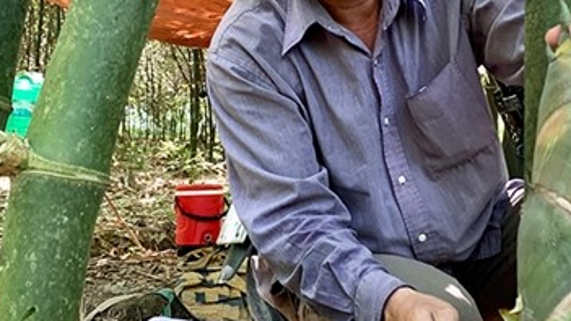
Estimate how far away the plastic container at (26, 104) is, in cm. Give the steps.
Endpoints: (32, 71), (12, 134)
Actual span ≈ 36.9 cm
Apparent span = √((32 − 12)² + (134 − 71)²) = 66 px
Focal length ≈ 950 px
Depth = focal length × actual span / apparent span = 950 × 36.9 / 66 = 531.1 cm
